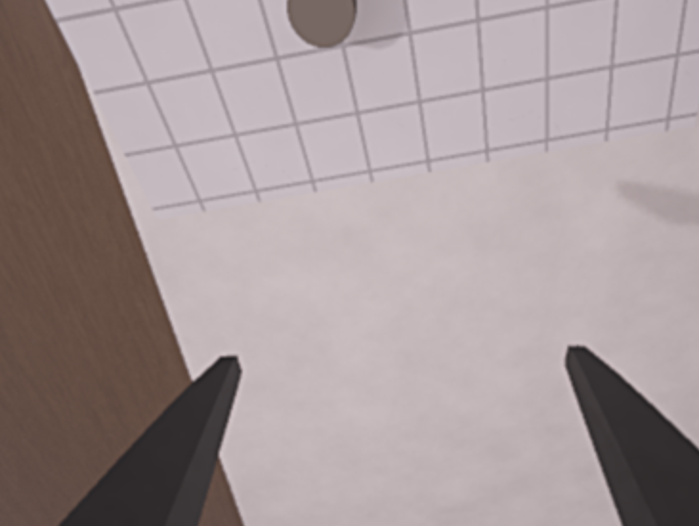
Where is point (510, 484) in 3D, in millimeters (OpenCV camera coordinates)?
(195, 265, 556)

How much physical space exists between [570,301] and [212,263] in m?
0.303

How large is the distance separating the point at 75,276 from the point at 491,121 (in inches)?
59.37

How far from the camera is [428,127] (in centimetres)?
32.2

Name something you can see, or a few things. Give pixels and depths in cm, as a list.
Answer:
- cylinder [321,8]: 25.6 cm

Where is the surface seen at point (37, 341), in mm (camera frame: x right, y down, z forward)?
(-997, 252, 1674)

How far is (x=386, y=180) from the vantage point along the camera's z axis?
348mm

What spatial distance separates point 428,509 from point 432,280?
35.1 centimetres

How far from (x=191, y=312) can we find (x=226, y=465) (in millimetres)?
217

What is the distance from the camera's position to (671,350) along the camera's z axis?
42.9 cm

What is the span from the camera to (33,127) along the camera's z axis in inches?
49.92

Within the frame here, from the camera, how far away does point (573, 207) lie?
13.85 inches

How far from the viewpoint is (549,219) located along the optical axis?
358mm

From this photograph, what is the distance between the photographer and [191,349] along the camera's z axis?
45.0 centimetres

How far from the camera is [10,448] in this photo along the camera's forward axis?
78.53 inches
